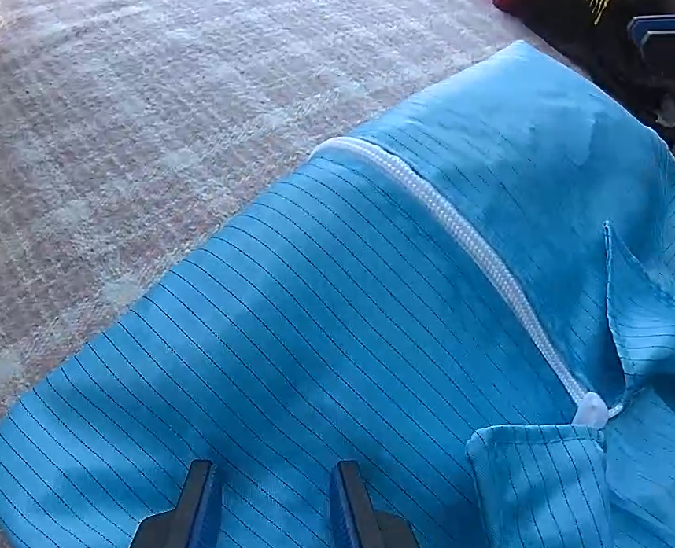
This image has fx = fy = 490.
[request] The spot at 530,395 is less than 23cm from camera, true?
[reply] yes
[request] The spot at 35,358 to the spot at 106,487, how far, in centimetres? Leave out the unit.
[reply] 6.1
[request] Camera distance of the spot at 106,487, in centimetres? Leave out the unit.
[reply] 10.1
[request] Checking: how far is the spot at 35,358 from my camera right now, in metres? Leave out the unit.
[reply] 0.136
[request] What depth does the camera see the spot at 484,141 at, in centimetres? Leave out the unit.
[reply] 17.2
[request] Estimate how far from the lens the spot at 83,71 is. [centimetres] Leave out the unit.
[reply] 20.2
